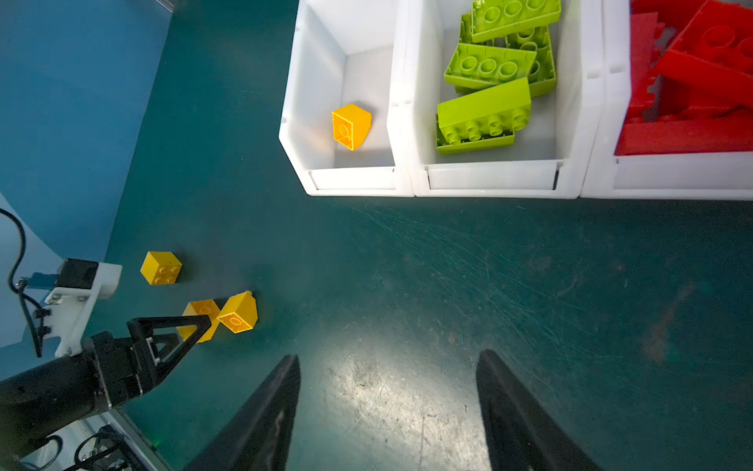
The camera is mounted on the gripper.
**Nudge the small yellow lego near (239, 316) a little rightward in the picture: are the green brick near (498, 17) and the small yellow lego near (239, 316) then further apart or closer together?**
closer together

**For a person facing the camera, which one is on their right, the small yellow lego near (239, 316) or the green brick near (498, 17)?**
the small yellow lego

